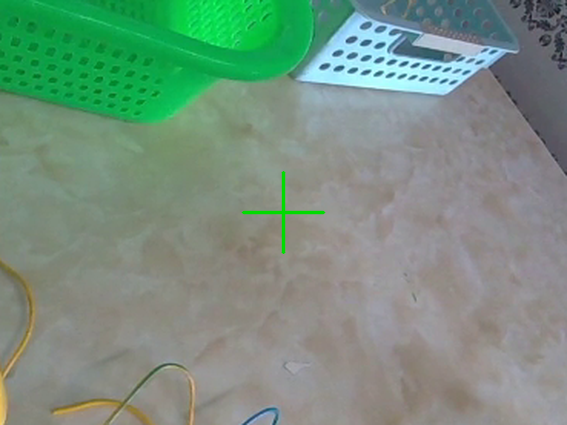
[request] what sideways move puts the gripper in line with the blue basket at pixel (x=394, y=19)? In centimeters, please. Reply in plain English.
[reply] Probably 6.1 cm to the right.
